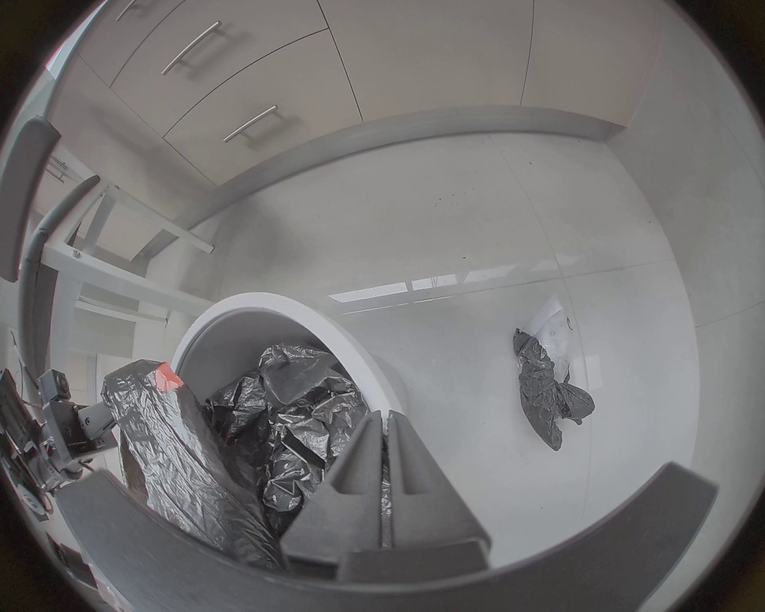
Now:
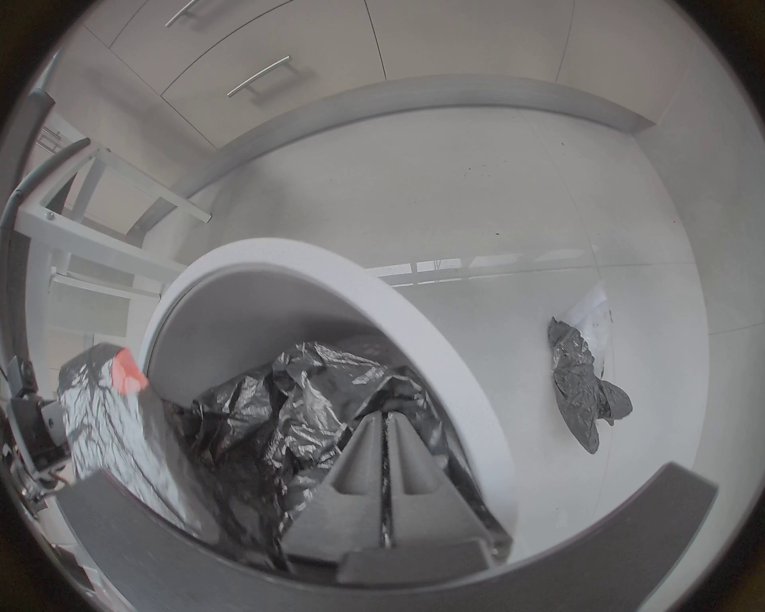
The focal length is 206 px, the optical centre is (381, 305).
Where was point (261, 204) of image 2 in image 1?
[259, 237]
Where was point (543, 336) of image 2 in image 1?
[509, 346]
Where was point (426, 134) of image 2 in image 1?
[402, 167]
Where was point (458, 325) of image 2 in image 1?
[431, 340]
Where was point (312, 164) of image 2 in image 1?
[303, 200]
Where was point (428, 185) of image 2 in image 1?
[403, 217]
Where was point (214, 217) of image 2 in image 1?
[216, 248]
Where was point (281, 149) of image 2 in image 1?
[274, 185]
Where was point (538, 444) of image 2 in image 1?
[514, 445]
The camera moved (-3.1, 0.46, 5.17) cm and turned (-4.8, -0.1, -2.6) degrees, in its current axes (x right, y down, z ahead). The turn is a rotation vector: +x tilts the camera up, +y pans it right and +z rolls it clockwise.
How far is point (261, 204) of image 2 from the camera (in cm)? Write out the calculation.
Same point in image 1: (259, 237)
Lens distortion: too large to triangulate
Depth by eye: about 42.3 cm
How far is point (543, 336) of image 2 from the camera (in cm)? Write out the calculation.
Same point in image 1: (509, 346)
Lens distortion: too large to triangulate
Depth by eye: about 25.6 cm
